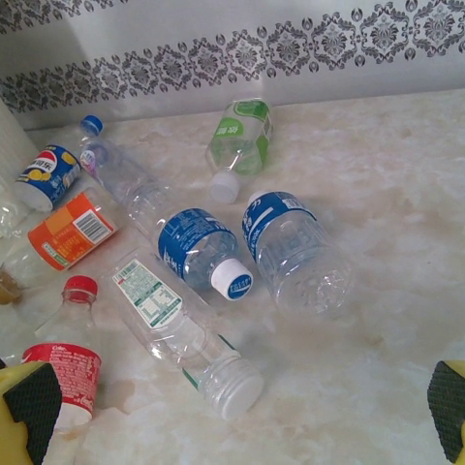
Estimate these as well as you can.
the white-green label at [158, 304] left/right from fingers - 0.07 m to the left.
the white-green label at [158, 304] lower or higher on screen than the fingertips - Higher.
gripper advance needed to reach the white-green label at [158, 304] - 0.18 m.
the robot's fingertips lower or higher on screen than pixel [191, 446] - Higher.
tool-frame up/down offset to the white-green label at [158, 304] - 0.10 m down.
